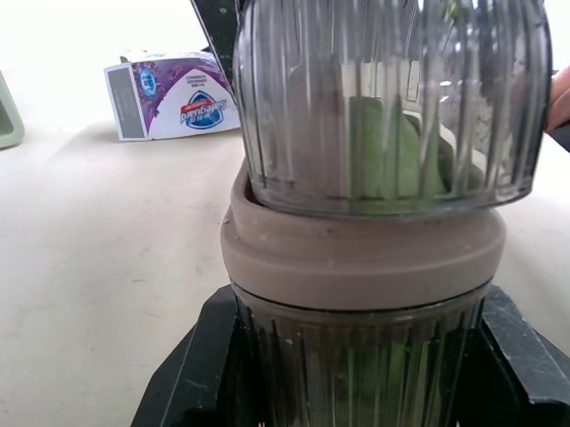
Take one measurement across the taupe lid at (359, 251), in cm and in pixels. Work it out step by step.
True size ≈ 4.5 cm
Endpoints: (222, 226), (492, 276)
Size in pixels = sqrt((492 - 222)^2 + (276 - 226)^2) = 275 px
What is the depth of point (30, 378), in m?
0.135
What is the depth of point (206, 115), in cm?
31.6
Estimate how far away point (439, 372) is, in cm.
6.6
